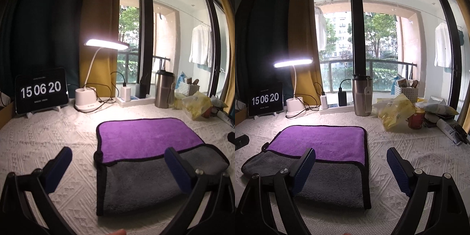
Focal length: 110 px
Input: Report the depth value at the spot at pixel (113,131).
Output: Looks like 12.0 inches.
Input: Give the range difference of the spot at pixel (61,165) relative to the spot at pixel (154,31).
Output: My estimate is -81.1 inches.
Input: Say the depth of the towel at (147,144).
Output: Maybe 10.1 inches.
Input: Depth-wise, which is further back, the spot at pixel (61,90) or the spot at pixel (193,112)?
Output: The spot at pixel (61,90) sits farther back.
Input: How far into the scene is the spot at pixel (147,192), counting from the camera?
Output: That's 5.4 inches.
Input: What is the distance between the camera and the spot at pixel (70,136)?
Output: Close to 10.9 inches.
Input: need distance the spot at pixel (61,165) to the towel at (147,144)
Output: Close to 8.4 inches.
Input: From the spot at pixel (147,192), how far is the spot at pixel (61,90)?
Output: Close to 18.6 inches.
